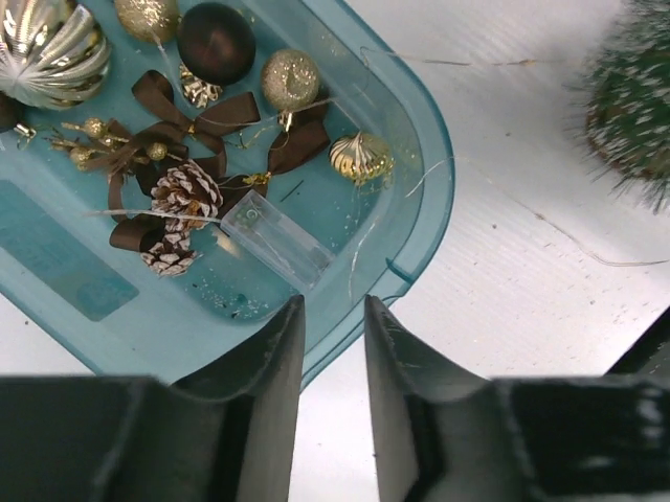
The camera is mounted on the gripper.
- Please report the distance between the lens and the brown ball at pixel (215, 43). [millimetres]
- about 242 millimetres
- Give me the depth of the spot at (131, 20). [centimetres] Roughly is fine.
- about 26 centimetres
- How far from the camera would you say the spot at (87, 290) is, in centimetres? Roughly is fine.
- about 28 centimetres
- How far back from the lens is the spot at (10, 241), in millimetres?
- about 268 millimetres
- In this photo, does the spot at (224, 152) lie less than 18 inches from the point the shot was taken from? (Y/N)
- Y
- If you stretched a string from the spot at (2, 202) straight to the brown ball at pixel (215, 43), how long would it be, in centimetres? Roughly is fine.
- about 19 centimetres
